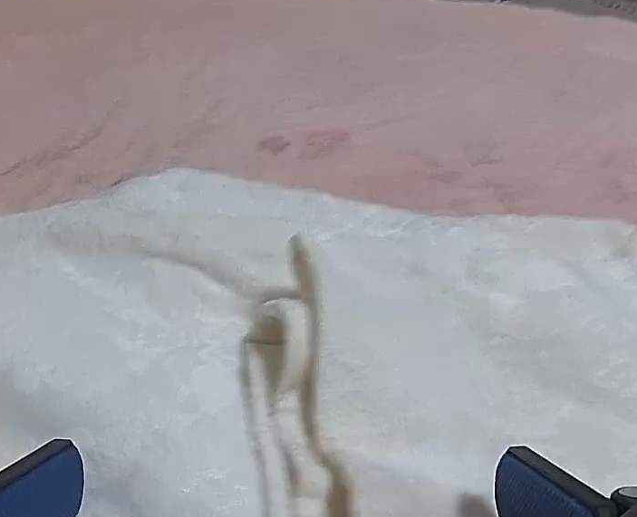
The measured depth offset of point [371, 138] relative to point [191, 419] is 0.229 m.
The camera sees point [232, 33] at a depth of 0.543 m.
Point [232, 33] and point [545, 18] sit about 0.383 m from each other.
